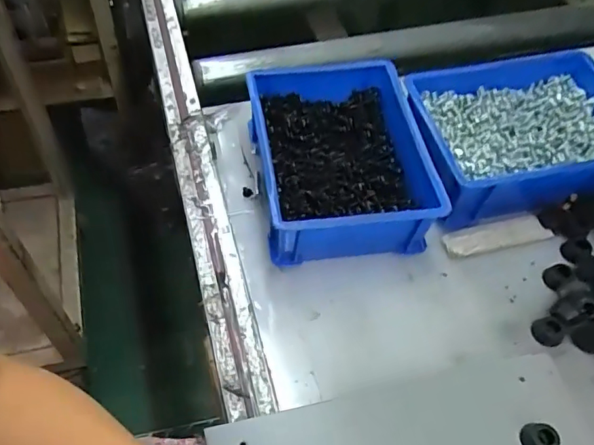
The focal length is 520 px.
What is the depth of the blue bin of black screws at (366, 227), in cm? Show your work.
Endpoints: (342, 63), (361, 255)
True span ~ 18.2 cm
Span in the image = sqrt((361 - 342)**2 + (255 - 63)**2) = 193 px
Depth = focal length * true span / span in the image = 520 * 18.2 / 193 = 49.0 cm
